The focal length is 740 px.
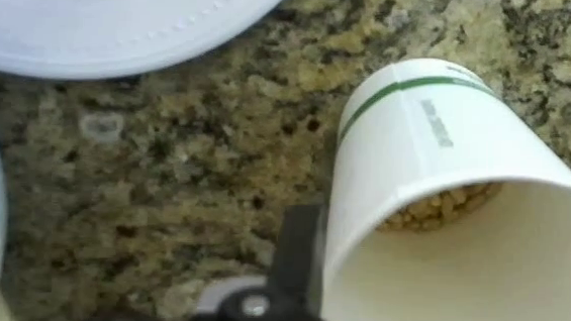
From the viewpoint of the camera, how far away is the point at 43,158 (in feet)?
0.91

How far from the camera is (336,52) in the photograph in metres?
0.26

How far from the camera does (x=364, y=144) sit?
20.8 centimetres

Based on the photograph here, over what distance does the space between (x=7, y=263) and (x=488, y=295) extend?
7.14 inches

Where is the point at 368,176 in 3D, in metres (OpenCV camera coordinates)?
(0.021, 0.004, 0.185)

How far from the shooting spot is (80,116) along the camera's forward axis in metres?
0.27

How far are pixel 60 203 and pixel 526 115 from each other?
0.18 metres

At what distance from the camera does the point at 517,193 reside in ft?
0.83

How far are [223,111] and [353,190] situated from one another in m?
0.09

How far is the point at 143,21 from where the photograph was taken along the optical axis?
243mm

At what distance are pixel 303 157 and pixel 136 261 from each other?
0.08 metres

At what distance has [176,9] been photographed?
0.788 ft

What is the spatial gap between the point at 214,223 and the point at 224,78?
59mm

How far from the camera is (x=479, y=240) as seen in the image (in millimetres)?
257

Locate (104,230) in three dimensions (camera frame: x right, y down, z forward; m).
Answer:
(-0.066, 0.026, 0.290)

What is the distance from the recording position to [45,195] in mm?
283

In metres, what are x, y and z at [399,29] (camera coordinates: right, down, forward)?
(0.040, -0.045, 0.253)

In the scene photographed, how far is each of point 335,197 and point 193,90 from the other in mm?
83
